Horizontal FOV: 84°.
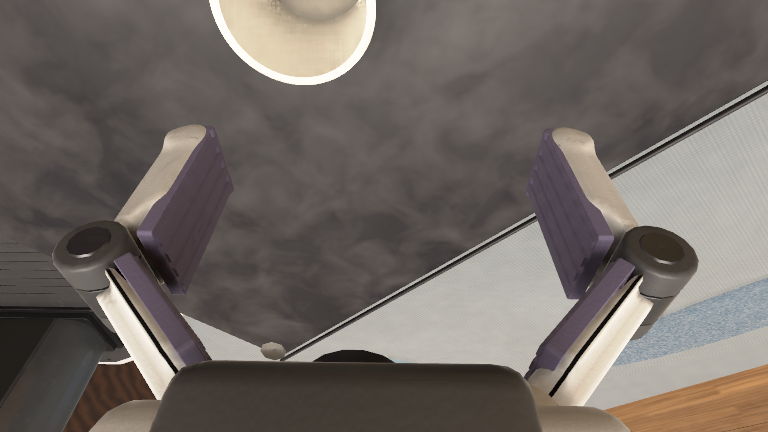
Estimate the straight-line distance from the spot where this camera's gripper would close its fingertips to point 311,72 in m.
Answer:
0.100

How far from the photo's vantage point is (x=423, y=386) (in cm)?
3.5

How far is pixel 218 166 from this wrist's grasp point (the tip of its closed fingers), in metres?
0.049

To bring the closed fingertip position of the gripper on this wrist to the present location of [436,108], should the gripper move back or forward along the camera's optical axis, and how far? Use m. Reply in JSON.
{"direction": "forward", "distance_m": 0.169}

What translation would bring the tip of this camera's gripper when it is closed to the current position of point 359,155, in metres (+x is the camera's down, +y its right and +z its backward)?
(-0.029, -0.017, -0.199)

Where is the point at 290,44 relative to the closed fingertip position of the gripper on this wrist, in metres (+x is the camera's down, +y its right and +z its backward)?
(-0.074, -0.048, -0.095)

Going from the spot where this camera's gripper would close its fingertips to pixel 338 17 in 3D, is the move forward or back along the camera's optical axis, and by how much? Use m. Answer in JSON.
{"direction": "forward", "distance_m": 0.120}

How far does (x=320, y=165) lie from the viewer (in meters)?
0.342

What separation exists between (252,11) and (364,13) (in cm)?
5.8

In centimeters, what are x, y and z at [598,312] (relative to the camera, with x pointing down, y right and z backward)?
(1.8, 4.0, -8.1)

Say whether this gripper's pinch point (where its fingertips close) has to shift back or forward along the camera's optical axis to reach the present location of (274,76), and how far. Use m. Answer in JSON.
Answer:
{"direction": "forward", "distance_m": 0.073}

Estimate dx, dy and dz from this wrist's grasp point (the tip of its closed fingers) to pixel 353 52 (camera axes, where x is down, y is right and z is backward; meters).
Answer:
(-0.058, -0.013, -0.066)

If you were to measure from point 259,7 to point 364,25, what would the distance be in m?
0.069

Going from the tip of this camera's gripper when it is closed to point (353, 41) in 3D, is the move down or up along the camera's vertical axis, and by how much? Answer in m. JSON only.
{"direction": "up", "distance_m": 0.068}

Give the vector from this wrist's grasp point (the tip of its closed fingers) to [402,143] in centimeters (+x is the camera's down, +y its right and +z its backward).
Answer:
(-3.7, 1.6, -19.1)

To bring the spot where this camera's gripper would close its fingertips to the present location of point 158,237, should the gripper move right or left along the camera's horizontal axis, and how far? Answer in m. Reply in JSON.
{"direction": "left", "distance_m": 0.050}

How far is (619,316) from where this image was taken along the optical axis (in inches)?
3.40

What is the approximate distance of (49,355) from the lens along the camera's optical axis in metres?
0.730

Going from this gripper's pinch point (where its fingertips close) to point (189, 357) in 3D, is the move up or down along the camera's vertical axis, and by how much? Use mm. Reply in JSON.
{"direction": "down", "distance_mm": 44}

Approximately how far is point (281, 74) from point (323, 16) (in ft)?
0.231
